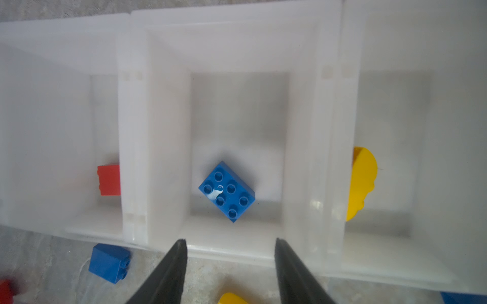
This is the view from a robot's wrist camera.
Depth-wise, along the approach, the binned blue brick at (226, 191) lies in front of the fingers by 3 in.
